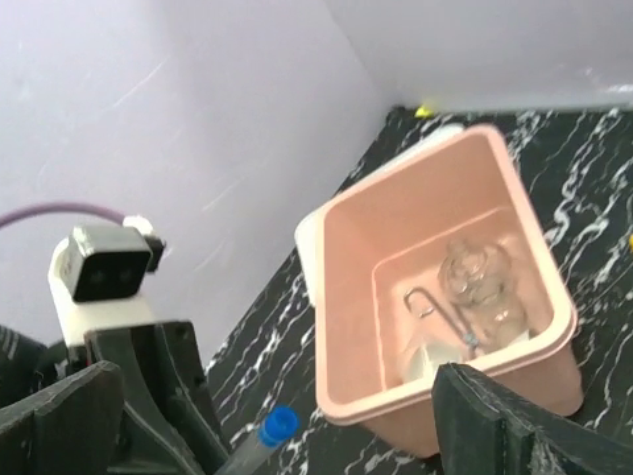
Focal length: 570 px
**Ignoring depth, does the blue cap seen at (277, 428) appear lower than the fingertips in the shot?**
Yes.

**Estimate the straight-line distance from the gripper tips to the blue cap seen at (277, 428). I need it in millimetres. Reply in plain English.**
Right now, the blue cap seen at (277, 428) is 100 mm from the gripper tips.

